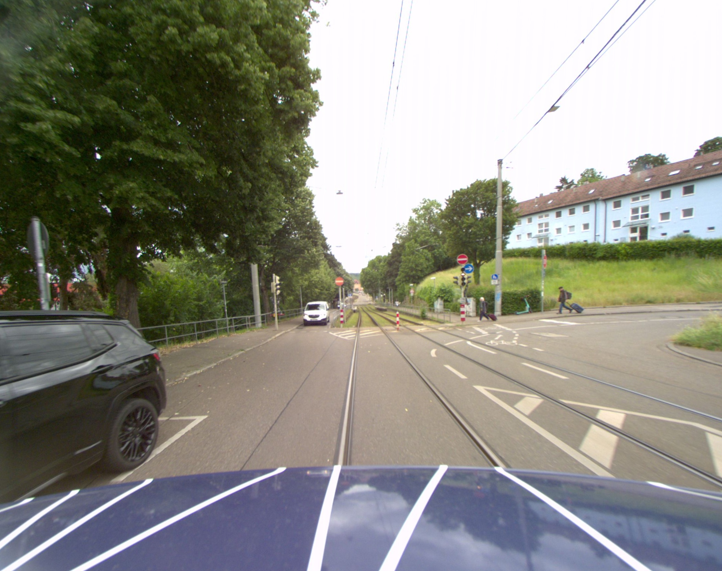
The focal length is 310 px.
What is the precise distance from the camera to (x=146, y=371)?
3.29 m

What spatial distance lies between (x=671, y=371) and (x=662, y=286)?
22405 millimetres

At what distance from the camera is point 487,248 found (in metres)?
38.0

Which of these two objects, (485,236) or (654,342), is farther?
(485,236)

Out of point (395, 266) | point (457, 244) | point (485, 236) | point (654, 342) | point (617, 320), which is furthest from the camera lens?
point (395, 266)

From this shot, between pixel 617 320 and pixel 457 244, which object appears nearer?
pixel 617 320

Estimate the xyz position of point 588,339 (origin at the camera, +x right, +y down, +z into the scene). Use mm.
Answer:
(8300, 2034, 12165)

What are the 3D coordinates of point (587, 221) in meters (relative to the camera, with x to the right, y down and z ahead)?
(34.17, -9.56, 51.81)

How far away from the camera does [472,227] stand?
119 feet

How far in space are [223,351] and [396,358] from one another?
6.45m

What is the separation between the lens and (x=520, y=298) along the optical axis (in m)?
22.7

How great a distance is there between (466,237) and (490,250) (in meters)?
3.21

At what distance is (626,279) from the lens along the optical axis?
2851 cm

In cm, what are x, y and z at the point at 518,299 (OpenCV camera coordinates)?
(1074, 102, 2270)

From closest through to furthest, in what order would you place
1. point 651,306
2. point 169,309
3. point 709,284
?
point 169,309 → point 651,306 → point 709,284

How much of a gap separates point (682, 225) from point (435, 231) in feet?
125

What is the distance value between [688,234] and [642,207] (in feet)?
30.8

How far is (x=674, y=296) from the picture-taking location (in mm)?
21257

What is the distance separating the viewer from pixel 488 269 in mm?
48339

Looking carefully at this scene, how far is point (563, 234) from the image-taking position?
5475 cm

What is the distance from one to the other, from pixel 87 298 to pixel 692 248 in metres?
50.2

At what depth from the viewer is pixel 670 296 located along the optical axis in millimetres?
21338

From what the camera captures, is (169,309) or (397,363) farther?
(169,309)
